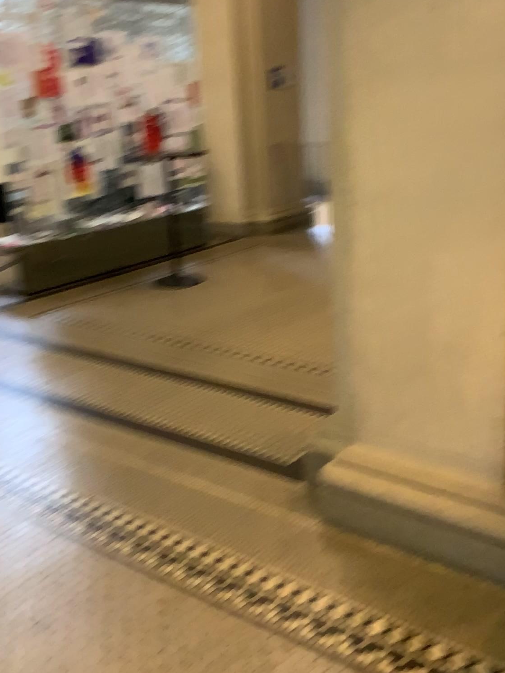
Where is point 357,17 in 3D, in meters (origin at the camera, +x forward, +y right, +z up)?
(2.10, 0.31, 0.94)

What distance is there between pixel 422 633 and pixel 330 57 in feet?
5.69

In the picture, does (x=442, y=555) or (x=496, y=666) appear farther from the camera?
(x=442, y=555)

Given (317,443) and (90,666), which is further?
(317,443)

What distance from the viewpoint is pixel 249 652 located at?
2073mm

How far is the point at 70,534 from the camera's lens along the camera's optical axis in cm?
269

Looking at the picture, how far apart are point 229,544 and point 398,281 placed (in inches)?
43.0

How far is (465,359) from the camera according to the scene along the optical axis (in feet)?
7.26

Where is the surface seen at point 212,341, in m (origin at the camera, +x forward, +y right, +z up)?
(4.73, -0.26, -0.04)

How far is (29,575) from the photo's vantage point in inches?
97.3

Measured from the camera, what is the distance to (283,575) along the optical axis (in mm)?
2389

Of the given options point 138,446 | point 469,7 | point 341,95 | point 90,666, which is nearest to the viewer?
point 469,7

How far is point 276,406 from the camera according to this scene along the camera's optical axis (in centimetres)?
366

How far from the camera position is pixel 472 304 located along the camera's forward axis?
2.15 m

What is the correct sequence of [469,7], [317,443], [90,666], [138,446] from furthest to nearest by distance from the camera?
[138,446], [317,443], [90,666], [469,7]

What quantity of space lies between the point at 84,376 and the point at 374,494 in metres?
2.31

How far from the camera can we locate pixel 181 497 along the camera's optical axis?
9.47 ft

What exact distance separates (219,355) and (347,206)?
2279mm

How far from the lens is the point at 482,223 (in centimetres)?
206

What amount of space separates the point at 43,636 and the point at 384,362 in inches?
52.7

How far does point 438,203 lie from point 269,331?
2.80 meters

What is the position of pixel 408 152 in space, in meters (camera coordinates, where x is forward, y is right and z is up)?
(2.13, 0.46, 0.55)
